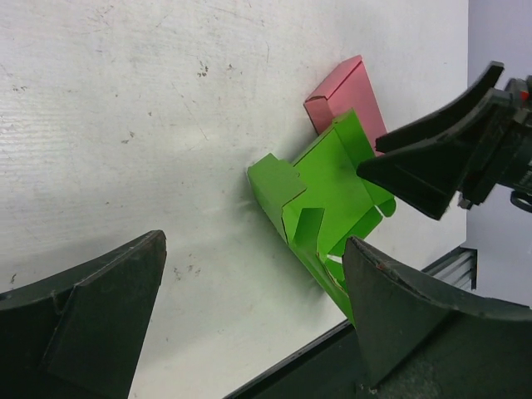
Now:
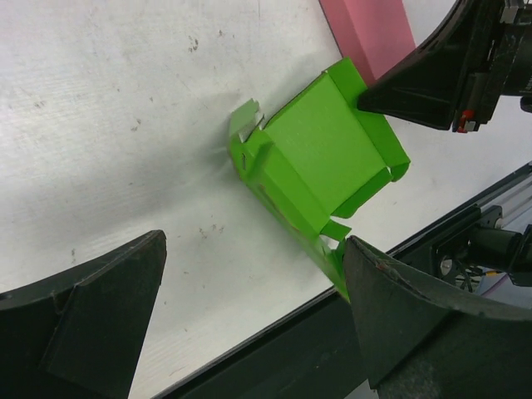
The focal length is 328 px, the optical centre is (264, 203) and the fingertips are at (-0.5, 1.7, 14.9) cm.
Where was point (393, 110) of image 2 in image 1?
[390, 185]
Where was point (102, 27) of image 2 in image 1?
[114, 28]
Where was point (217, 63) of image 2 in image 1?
[222, 94]
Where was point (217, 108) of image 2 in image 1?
[215, 140]
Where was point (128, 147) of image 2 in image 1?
[113, 160]
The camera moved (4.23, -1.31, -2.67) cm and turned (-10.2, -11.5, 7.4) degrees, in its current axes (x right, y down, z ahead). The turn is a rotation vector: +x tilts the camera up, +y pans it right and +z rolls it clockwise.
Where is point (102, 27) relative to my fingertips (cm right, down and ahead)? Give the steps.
Match in image 1: (114, 28)
Lens distortion: small
Corrected for the turn = (114, 28) rotated by (10.2, 11.5, -7.4) degrees = (151, -19)
Disparity in x = 151 − 102 = 49 px
Pixels from centre = 151 − 264 = -113 px
Depth = (focal length × move right − pixels from centre × move ahead) / disparity = (328 × 4.23 − (-113) × (-2.67)) / 49 = (1387.44 − 301.71) / 49 = 1085.73 / 49 = 22.2 cm
Right of the camera ≈ -11.1 cm
Down from the camera ≈ -12.0 cm
From the fingertips = (right, down, depth) − fingertips = (-11.1, -12.0, 22.2) − (-0.5, 1.7, 14.9) = (-10.6, -13.7, 7.3) cm
Between the fingers? no
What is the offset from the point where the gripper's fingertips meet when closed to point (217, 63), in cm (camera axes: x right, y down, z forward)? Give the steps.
Match in image 1: (222, 94)
Lens distortion: small
Corrected for the turn = (222, 94) rotated by (10.2, 11.5, -7.4) degrees = (269, 28)
Disparity in x = 269 − 217 = 52 px
Pixels from centre = 269 − 264 = 5 px
Depth = (focal length × move right − pixels from centre × move ahead) / disparity = (328 × 4.23 − 5 × (-2.67)) / 52 = (1387.44 − (-13.35)) / 52 = 1400.79 / 52 = 26.9 cm
Right of the camera = (x − centre x) × depth / focal length = (217 − 264) × 26.9 / 328 = -3.9 cm
Down from the camera = (y − centre y) × depth / focal length = (63 − 203) × 26.9 / 328 = -11.5 cm
From the fingertips = (right, down, depth) − fingertips = (-3.9, -11.5, 26.9) − (-0.5, 1.7, 14.9) = (-3.4, -13.2, 12.0) cm
Between the fingers? no
